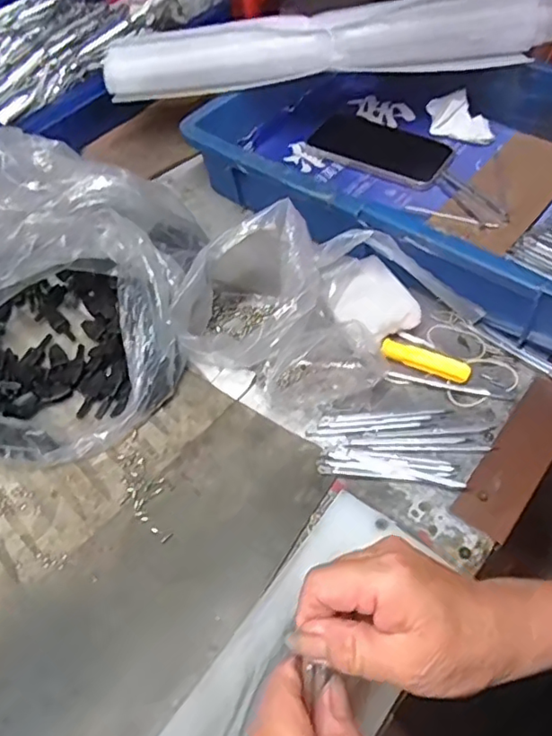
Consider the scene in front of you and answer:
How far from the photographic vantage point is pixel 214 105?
546 millimetres

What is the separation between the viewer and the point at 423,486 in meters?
0.394

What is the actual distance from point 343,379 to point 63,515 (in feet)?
0.726

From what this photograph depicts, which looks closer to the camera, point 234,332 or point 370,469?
point 370,469

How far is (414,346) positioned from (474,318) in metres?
0.055

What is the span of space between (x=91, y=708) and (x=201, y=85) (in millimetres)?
517

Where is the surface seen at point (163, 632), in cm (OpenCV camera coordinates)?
(-6.9, 16.2, 35.8)

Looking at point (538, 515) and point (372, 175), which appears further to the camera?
point (538, 515)

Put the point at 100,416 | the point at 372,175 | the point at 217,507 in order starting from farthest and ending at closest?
the point at 372,175 > the point at 100,416 > the point at 217,507

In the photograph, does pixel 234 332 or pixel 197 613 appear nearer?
pixel 197 613

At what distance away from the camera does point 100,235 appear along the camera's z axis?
0.461 m

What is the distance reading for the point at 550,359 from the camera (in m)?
0.441

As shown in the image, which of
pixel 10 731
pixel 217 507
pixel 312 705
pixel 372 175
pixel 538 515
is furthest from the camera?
pixel 538 515

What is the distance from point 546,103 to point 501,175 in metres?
0.089

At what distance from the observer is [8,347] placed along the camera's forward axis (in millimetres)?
484

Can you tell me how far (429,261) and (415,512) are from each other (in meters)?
0.191

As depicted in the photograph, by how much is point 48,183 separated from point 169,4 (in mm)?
335

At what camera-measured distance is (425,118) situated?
0.624m

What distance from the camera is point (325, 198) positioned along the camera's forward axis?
1.524ft

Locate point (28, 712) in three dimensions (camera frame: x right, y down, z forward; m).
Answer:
(-0.141, 0.196, 0.334)

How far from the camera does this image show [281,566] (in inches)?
14.60

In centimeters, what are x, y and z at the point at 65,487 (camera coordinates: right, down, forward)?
(-15.0, 8.5, 41.6)

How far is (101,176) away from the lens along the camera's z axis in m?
0.447
